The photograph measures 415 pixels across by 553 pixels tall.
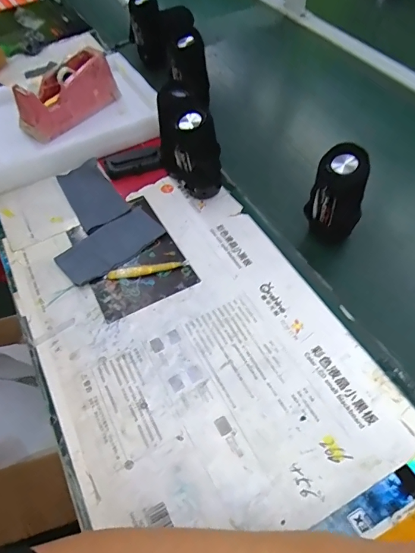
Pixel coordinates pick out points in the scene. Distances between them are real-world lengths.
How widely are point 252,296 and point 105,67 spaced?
56.9 cm

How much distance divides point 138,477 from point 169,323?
0.628 ft

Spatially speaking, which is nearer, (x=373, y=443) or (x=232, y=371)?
(x=373, y=443)

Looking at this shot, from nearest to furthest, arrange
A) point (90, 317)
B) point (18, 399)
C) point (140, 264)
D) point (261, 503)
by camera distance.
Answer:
point (261, 503) → point (90, 317) → point (140, 264) → point (18, 399)

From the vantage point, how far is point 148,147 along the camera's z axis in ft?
2.529

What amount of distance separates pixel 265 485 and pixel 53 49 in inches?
47.42

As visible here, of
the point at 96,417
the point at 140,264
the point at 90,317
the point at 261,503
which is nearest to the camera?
the point at 261,503

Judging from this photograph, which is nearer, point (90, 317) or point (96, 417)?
point (96, 417)

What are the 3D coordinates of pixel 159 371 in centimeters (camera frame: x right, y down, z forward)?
(-6.1, 12.0, 51.0)

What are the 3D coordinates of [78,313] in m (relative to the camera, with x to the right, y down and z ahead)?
(-0.180, 0.051, 0.562)

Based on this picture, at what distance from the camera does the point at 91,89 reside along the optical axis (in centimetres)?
80.3

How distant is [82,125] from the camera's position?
0.825 m

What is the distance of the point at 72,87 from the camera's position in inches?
30.07

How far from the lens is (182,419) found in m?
0.472

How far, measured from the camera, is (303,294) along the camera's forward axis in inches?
22.29

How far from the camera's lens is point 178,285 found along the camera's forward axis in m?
0.589

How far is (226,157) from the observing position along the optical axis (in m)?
1.213

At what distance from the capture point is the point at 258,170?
131.4cm

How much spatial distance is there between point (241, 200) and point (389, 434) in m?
0.404

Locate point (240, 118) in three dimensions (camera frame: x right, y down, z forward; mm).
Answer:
(98, -471, 1203)

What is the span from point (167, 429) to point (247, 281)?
0.233 m

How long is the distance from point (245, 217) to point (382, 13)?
1.076 metres

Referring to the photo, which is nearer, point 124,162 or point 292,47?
point 124,162
